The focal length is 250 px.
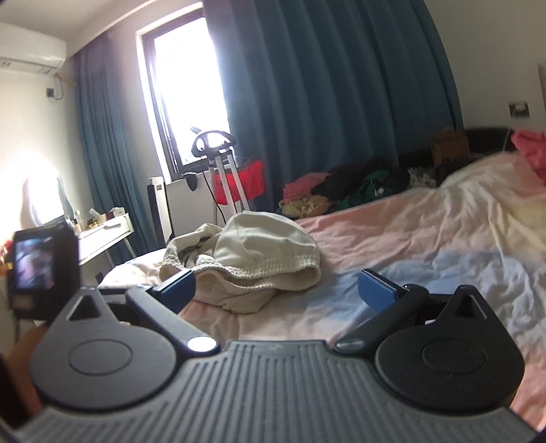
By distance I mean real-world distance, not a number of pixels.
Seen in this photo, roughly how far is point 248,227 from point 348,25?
1726 mm

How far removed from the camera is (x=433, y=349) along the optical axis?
0.05 metres

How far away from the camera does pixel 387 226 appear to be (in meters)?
0.61

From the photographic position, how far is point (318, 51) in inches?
59.08

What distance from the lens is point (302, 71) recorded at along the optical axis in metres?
1.56

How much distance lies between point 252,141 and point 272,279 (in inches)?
54.20

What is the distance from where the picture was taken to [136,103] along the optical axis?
174.7cm

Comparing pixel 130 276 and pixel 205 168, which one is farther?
pixel 205 168

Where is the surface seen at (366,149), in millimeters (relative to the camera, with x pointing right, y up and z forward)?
(615, 437, 1646)

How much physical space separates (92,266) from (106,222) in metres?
0.44

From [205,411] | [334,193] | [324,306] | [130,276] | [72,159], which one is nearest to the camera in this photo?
[205,411]

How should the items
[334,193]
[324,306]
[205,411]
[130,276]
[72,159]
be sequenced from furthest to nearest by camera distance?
1. [72,159]
2. [334,193]
3. [130,276]
4. [324,306]
5. [205,411]

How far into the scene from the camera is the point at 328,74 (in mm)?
1543

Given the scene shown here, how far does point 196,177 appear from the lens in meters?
1.87

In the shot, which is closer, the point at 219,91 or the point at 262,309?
the point at 262,309

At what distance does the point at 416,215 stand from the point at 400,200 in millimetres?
76

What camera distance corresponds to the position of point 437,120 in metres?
1.57

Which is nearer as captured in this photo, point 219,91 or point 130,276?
point 130,276

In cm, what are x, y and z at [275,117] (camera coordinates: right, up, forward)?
(-1.5, 64.7, 164.6)

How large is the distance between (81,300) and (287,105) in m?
1.74

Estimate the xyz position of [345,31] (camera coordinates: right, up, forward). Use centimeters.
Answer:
(48.8, 130.5, 144.7)

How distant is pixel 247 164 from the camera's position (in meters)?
1.45

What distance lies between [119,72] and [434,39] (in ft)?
8.72
